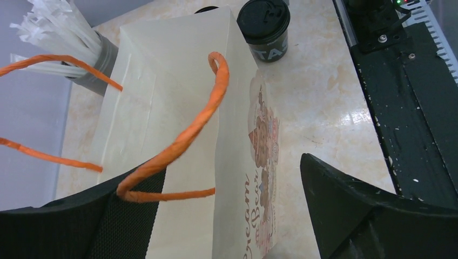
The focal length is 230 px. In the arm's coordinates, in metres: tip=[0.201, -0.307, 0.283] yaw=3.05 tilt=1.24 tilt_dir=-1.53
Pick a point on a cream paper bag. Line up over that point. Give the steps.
Cream paper bag: at (220, 226)
Going straight down, the gripper lands at: (295, 192)
Error right in the image ≈ -0.016 m
Error up in the image ≈ -0.041 m
Image right, in the arm's axes = (cos(yaw), sin(yaw)) = (cos(3.05), sin(3.05)) = (-0.996, 0.091)
Image up, in the arm's axes = (-sin(yaw), cos(yaw)) = (-0.091, -0.996)
Move = error right · image right + error up · image up = -0.016 · (-0.996, 0.091) + (-0.041) · (-0.091, -0.996) = (0.020, 0.039) m
New position = tip + move = (0.201, -0.307) + (0.020, 0.039) = (0.221, -0.268) m
Length of the move = √(0.020² + 0.039²) = 0.044 m
Lined up before moving (within 0.02 m)? 0.044 ≥ 0.02, so no
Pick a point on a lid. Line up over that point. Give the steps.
Lid: at (263, 14)
Going straight down, the gripper lands at: (295, 192)
Error right in the image ≈ -0.009 m
Error up in the image ≈ 0.273 m
Image right, in the arm's axes = (cos(yaw), sin(yaw)) = (cos(3.05), sin(3.05)) = (-0.996, 0.091)
Image up, in the arm's axes = (-sin(yaw), cos(yaw)) = (-0.091, -0.996)
Move = error right · image right + error up · image up = -0.009 · (-0.996, 0.091) + 0.273 · (-0.091, -0.996) = (-0.016, -0.273) m
New position = tip + move = (0.201, -0.307) + (-0.016, -0.273) = (0.185, -0.580) m
Length of the move = √((-0.016)² + (-0.273)²) = 0.273 m
Lined up before moving (within 0.02 m)? 0.273 ≥ 0.02, so no
